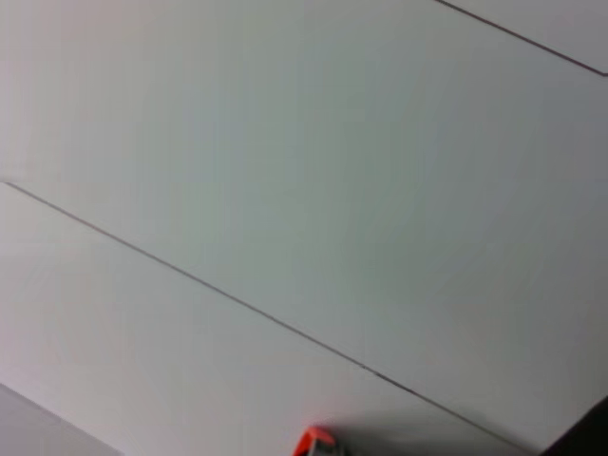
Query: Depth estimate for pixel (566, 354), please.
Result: Depth: 22.9 inches.
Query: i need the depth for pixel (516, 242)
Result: About 21.5 inches from the camera.
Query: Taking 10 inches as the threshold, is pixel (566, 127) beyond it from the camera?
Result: Yes
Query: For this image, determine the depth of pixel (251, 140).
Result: It's about 23.3 inches away.
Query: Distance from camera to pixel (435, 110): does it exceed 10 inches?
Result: Yes
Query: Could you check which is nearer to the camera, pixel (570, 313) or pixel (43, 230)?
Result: Pixel (570, 313), by the look of it.
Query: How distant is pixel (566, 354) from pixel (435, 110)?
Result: About 11.1 inches apart.
